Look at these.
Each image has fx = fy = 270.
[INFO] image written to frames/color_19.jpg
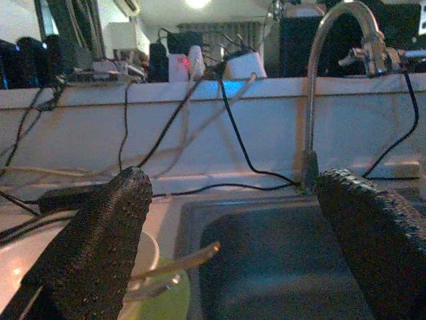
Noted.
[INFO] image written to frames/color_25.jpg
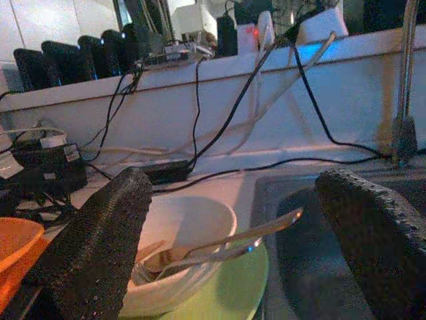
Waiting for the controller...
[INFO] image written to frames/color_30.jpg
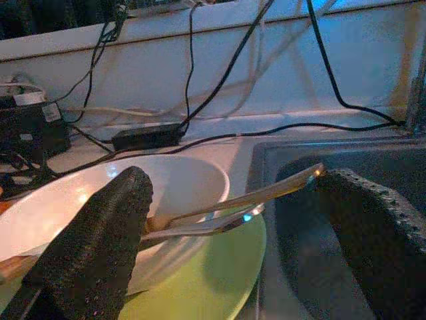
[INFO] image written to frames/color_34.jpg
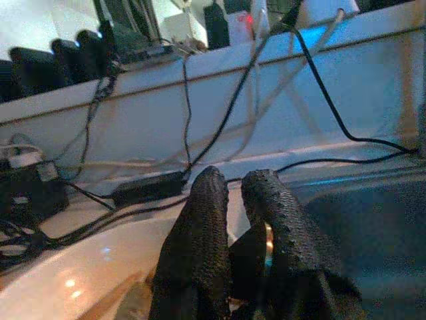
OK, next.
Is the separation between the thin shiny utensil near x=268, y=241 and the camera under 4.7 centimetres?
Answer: No.
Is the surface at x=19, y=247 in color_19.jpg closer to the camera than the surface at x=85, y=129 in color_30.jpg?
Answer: Yes.
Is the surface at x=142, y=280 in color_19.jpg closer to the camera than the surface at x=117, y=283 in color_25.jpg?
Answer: No.
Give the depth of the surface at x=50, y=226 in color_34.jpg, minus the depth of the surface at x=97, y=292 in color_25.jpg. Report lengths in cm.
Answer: 40.5
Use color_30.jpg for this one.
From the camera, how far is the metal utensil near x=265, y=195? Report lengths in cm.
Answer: 11.2
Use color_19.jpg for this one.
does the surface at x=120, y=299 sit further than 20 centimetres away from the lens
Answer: No.
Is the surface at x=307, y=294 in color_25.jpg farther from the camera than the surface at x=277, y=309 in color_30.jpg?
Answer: Yes.
